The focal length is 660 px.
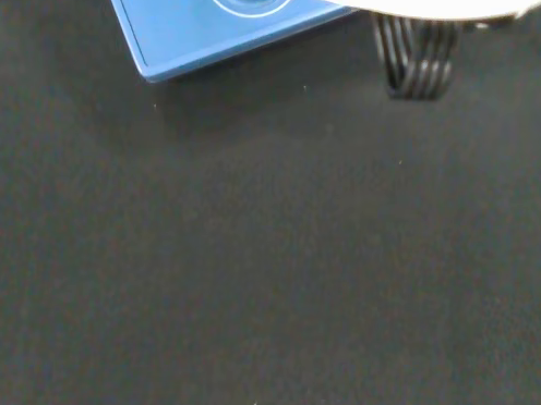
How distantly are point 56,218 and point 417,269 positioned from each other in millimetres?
155

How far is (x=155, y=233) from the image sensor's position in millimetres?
285

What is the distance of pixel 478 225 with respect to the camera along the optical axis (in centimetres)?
27.3

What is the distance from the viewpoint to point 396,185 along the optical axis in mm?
281

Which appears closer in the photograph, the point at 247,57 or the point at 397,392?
the point at 397,392

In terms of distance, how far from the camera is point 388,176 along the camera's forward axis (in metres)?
0.28

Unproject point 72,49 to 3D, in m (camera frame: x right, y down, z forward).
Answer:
(-0.092, -0.071, 0.314)

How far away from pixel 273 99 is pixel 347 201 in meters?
0.06

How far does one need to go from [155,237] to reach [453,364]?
0.13 meters

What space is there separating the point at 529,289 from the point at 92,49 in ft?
0.72

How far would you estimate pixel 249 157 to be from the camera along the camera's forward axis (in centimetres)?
29.1

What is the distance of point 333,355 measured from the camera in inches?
10.37

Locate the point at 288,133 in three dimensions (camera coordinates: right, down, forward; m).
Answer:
(0.008, -0.031, 0.292)

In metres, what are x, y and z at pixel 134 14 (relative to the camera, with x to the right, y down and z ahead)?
(-0.057, -0.079, 0.280)

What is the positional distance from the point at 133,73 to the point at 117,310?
4.29 inches

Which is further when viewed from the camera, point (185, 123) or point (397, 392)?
point (185, 123)

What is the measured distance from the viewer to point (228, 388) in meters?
0.26

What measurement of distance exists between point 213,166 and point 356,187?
6.3cm

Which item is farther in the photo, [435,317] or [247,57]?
[247,57]

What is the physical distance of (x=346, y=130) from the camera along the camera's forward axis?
0.29m

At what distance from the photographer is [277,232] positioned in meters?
0.28
